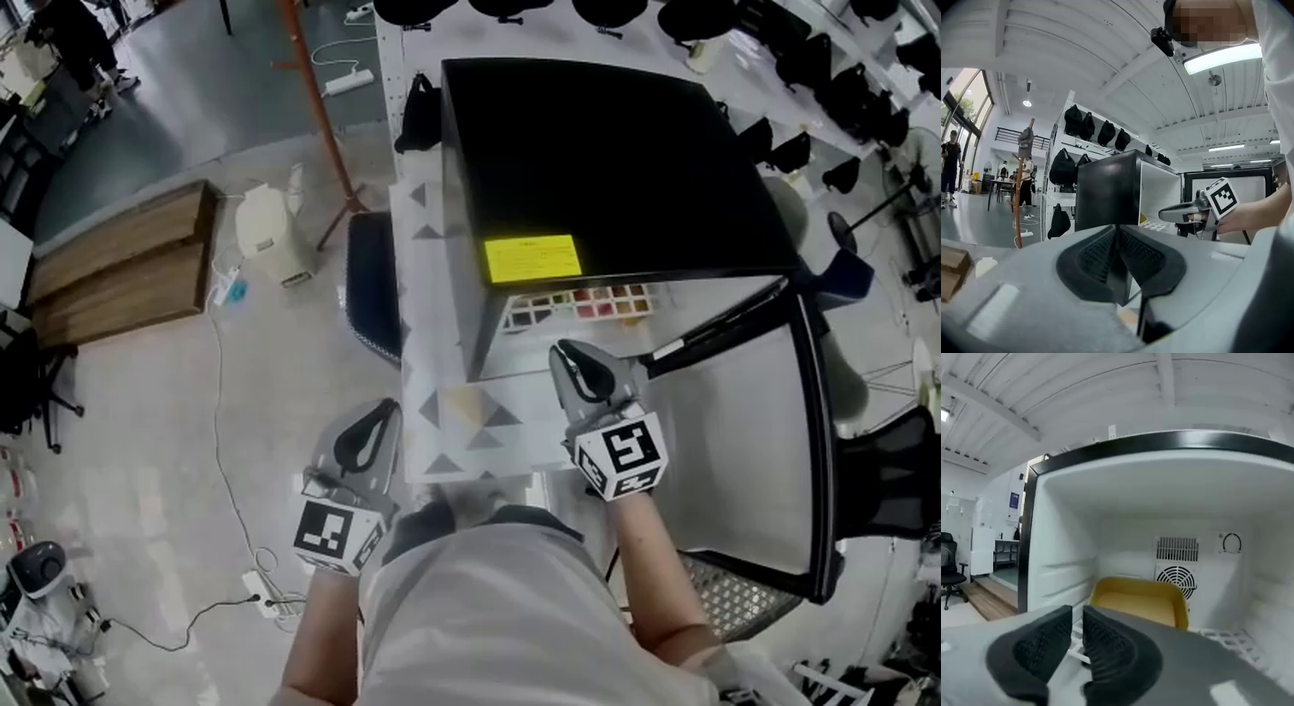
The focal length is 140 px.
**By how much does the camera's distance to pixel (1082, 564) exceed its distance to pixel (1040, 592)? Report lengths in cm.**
10.1 cm

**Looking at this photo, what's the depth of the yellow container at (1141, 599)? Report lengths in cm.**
26.5 cm

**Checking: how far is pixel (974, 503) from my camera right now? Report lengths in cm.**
173.7 cm

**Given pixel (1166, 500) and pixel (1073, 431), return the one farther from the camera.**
pixel (1073, 431)

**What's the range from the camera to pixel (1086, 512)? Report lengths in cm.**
24.6 cm

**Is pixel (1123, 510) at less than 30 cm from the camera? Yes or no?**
yes

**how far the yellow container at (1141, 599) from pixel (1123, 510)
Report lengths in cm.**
18.1 cm

